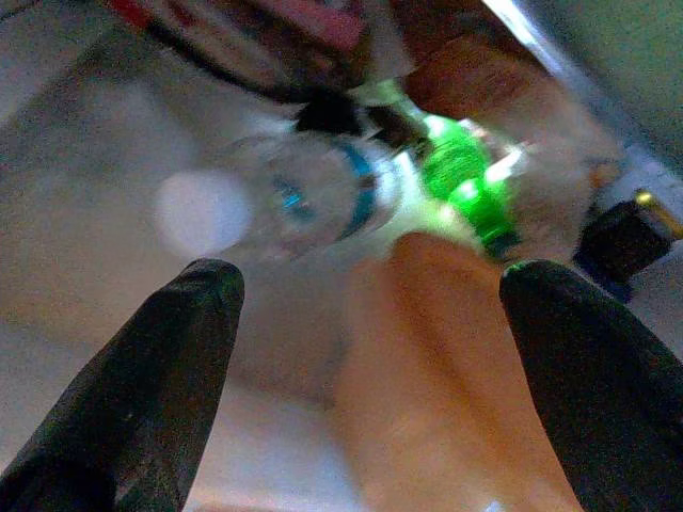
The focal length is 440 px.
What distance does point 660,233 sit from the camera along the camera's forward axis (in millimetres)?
405

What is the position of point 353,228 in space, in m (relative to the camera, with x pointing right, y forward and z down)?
(0.004, 0.208, -0.013)

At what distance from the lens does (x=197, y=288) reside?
0.258 feet

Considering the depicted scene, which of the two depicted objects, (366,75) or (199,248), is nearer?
(199,248)

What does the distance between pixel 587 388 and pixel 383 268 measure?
11.0cm

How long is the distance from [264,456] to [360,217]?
11.3 centimetres

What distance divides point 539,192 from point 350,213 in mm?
225

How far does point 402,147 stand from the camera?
1.193 feet

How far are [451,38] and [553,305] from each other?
0.233m

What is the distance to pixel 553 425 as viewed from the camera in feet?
0.264

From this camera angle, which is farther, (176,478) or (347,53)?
(347,53)

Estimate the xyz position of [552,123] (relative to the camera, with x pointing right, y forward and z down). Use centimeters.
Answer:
(16.1, 33.8, -10.4)

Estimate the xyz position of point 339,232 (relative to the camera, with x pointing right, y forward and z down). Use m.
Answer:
(-0.002, 0.202, -0.011)

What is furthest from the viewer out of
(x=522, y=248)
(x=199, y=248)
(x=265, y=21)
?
(x=522, y=248)

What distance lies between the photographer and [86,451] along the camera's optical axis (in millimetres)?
51

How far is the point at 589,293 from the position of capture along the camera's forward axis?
76mm

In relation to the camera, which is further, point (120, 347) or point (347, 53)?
point (347, 53)

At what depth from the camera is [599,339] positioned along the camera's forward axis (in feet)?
0.219

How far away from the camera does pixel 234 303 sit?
9.5 cm

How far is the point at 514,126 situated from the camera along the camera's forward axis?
13.69 inches

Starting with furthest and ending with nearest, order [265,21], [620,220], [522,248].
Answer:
[620,220] → [522,248] → [265,21]

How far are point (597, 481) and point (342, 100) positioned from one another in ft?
0.850
